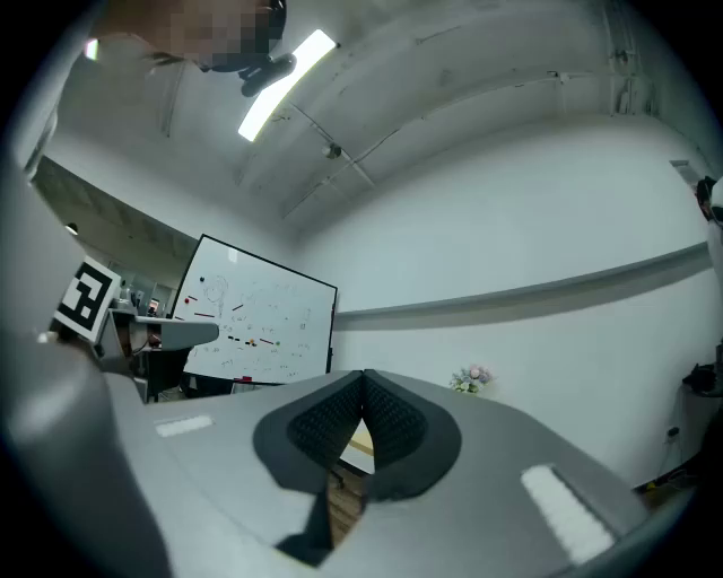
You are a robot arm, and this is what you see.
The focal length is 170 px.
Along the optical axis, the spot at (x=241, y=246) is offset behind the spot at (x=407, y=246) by 0.8 m.
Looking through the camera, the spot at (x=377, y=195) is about 1.8 m away.
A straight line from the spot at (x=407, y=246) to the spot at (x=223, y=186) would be 2.8 m long.
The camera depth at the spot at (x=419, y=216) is 1.3 m.
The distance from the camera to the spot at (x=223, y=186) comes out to 1.9 m.
